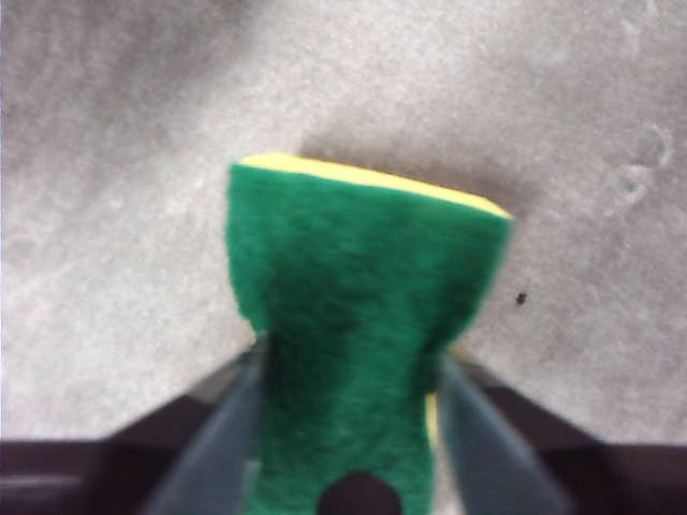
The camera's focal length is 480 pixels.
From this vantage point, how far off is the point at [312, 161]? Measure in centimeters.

14.6 cm, roughly.

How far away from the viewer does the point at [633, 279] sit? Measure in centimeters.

Somewhere near 14.2 cm.

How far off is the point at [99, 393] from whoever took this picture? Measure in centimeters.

It's roughly 16.1 cm from the lens.

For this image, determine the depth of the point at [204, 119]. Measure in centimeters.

Approximately 15.1 cm.

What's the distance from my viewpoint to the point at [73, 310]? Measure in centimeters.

I'd estimate 16.0 cm.

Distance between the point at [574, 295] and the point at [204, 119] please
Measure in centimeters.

Close to 12.5 cm.

